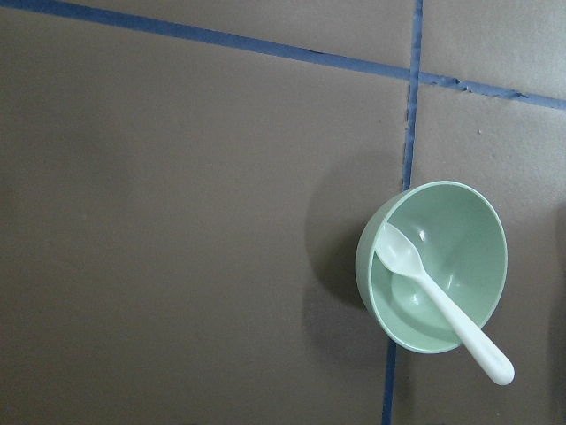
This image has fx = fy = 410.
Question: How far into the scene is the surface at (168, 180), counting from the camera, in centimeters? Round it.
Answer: 30cm

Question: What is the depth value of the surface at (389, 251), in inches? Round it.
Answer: 14in

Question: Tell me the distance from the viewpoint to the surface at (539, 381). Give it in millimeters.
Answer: 441mm

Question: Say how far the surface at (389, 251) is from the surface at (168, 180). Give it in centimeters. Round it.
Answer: 19cm

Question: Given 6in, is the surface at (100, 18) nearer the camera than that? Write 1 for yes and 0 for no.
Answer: 0

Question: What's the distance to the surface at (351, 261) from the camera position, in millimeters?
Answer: 352mm

